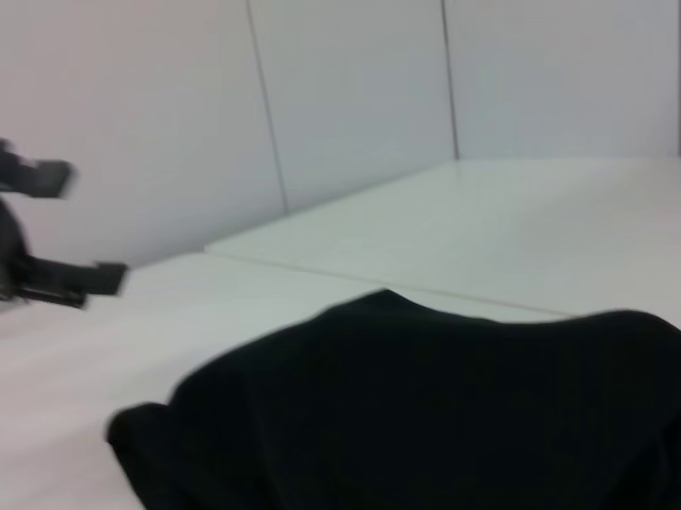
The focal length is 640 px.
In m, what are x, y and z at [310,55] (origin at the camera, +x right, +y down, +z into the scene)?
(-0.057, -0.312, 1.004)

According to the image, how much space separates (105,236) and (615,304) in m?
0.637

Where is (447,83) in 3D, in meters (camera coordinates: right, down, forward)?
(0.185, -0.320, 1.191)

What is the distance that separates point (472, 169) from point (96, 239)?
63.1 cm

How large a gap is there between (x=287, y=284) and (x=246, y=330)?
11.9 centimetres

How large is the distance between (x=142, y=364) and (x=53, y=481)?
5.99 inches

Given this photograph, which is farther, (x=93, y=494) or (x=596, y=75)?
(x=596, y=75)

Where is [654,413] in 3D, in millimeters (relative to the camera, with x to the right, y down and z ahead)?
(148, 76, 313)

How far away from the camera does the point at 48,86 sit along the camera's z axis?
0.784m

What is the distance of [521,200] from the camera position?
0.855 meters

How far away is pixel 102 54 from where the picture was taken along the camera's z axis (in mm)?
816

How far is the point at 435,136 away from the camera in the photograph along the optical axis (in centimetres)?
119.7

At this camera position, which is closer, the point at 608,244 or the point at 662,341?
the point at 662,341

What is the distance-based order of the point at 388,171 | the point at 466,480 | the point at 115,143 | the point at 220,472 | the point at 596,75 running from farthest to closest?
the point at 388,171 → the point at 596,75 → the point at 115,143 → the point at 220,472 → the point at 466,480

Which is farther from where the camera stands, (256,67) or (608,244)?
(256,67)

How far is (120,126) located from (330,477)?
65.5 centimetres

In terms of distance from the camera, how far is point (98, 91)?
0.820 m

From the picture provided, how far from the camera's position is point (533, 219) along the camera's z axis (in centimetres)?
75.8

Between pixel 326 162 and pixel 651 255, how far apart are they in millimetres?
587

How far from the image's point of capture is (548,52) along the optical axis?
3.391 feet

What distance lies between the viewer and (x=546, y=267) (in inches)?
23.23

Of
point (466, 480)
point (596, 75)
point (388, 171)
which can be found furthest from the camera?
point (388, 171)

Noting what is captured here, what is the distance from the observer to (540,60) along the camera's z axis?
1.048 metres
